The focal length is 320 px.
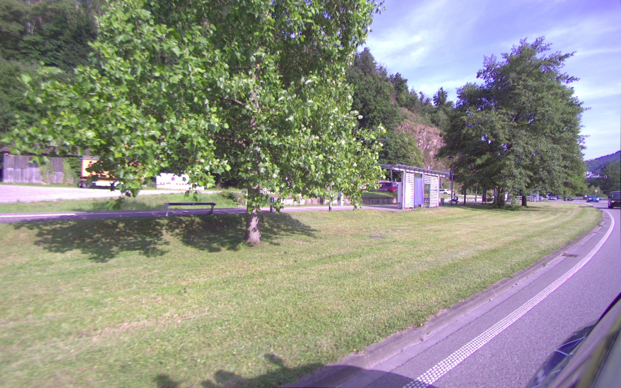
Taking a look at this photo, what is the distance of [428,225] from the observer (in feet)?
46.4

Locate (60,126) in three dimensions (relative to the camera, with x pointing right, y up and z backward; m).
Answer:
(-3.62, 0.90, -4.72)

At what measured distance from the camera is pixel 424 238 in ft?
34.3

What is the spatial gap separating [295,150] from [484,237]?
23.9ft

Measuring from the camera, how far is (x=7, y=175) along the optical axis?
38.3m

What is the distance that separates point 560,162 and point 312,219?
75.1ft

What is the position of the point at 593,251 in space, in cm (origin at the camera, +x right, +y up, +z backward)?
(743, -152, -832)

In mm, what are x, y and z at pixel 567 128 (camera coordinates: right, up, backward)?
(23538, 5360, -28981)

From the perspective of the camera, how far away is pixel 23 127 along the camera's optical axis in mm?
5930

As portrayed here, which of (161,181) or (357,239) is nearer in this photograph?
(357,239)

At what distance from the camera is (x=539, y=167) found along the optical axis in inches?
1011

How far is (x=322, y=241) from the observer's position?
32.1 feet

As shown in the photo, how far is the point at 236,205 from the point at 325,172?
18561 mm

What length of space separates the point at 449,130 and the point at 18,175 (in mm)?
49701

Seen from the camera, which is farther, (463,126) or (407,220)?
(463,126)

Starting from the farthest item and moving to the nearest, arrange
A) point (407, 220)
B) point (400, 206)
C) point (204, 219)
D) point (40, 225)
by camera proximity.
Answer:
point (400, 206), point (407, 220), point (204, 219), point (40, 225)

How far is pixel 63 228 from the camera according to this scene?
8.34 metres

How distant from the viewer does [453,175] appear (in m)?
30.6

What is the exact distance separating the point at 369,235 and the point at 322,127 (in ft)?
17.0

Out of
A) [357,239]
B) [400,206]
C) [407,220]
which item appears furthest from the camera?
[400,206]

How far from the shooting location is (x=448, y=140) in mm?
34342

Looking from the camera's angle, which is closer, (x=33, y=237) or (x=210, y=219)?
(x=33, y=237)

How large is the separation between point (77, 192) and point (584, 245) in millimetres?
34119
